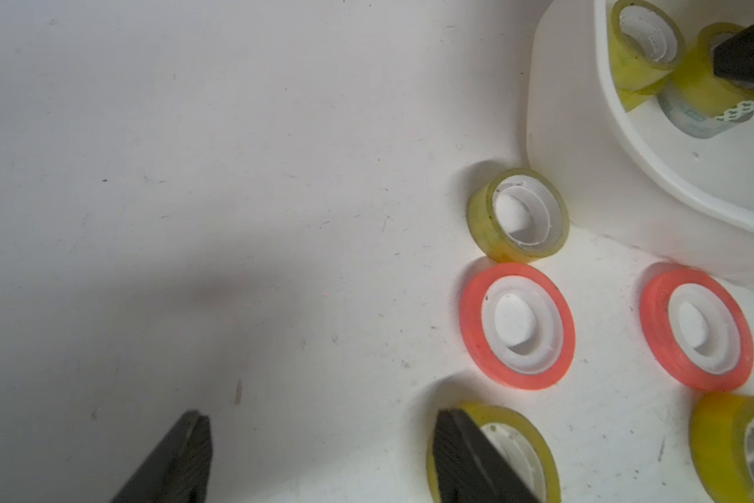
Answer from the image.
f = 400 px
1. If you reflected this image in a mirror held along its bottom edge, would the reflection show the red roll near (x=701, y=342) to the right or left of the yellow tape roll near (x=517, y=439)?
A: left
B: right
B: right
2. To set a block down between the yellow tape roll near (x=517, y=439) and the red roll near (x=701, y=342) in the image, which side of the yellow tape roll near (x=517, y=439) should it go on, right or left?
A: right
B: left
A: right
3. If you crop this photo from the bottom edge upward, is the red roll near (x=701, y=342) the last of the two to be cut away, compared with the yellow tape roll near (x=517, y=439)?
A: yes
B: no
A: yes
